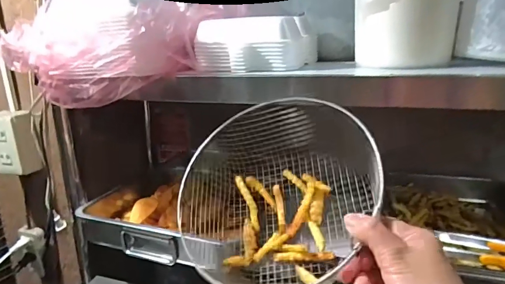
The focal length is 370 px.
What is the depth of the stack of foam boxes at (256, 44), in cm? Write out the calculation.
Edges: (194, 47), (317, 41)
Actual size ≈ 21.9 cm
Size in pixels = sqrt((317 - 194)^2 + (47 - 41)^2) = 123 px
Distance from the camera = focal length * actual size / size in pixels = 370 * 21.9 / 123 = 65.9 cm
